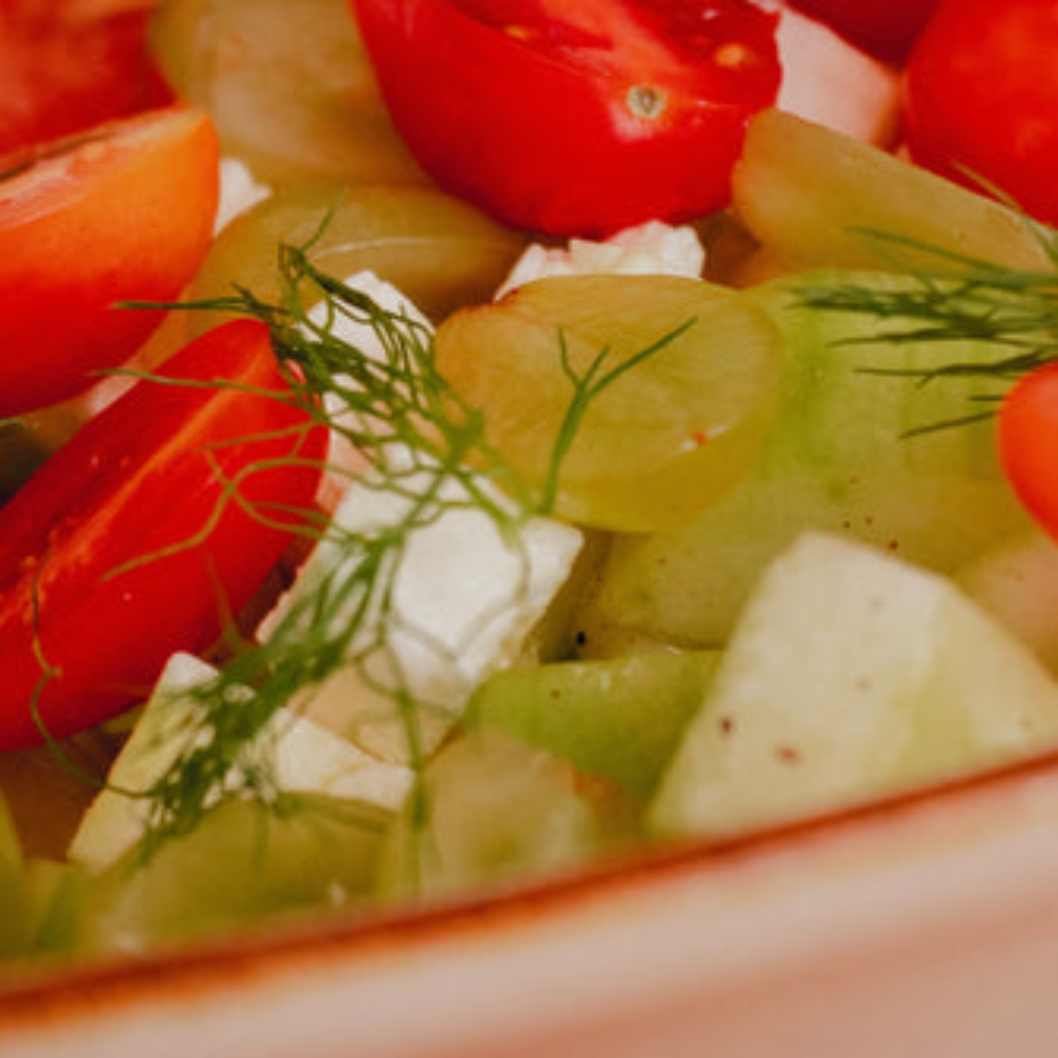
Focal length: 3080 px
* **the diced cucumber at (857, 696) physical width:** 2 cm.
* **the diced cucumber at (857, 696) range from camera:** 15 cm.
